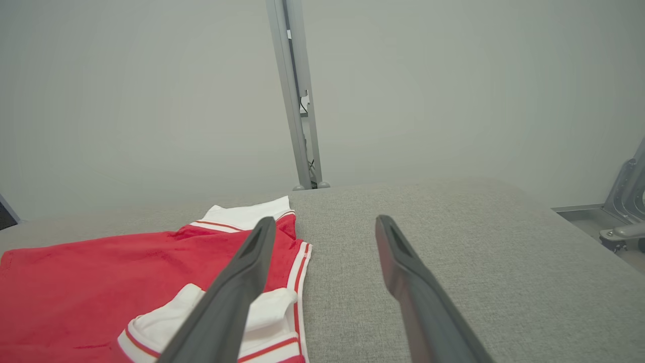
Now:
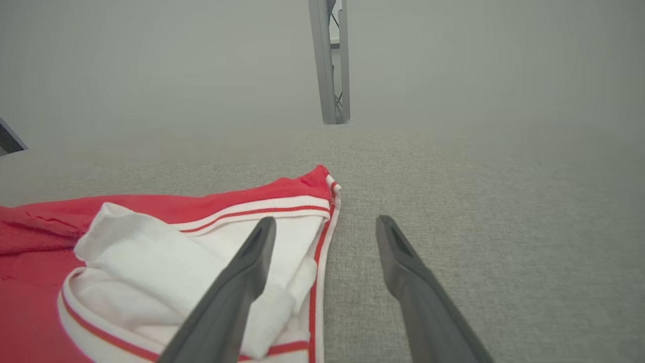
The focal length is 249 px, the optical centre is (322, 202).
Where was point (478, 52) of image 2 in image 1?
[415, 125]
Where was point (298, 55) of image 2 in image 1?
[276, 132]
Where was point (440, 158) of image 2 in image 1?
[382, 211]
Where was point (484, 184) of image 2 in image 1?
[410, 227]
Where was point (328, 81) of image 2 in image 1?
[302, 151]
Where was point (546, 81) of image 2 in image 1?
[470, 143]
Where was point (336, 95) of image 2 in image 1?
[309, 160]
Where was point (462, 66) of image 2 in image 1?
[404, 136]
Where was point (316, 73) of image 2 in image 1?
[291, 145]
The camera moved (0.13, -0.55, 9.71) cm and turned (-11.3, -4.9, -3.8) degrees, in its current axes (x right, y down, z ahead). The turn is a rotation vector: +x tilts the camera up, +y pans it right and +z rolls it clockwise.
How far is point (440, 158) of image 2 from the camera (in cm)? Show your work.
In image 1: (382, 211)
Lens distortion: small
Without the rotation = (382, 211) rotated by (11.3, 4.9, 3.8) degrees = (407, 166)
Parallax in x = 407 - 440 = -33 px
Pixels from centre = 407 - 322 = 85 px
Depth = (focal length × move right - pixels from centre × move ahead) / parallax = (249 × 0.13 - 85 × 9.71) / (-33) = (32.37 - 825.35) / (-33) = -792.98 / (-33) = 24.0 cm
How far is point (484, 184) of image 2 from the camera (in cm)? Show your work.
In image 1: (410, 227)
Lens distortion: small
Without the rotation = (410, 227) rotated by (11.3, 4.9, 3.8) degrees = (434, 184)
Parallax in x = 434 - 484 = -50 px
Pixels from centre = 434 - 322 = 112 px
Depth = (focal length × move right - pixels from centre × move ahead) / parallax = (249 × 0.13 - 112 × 9.71) / (-50) = (32.37 - 1087.52) / (-50) = -1055.15 / (-50) = 21.1 cm
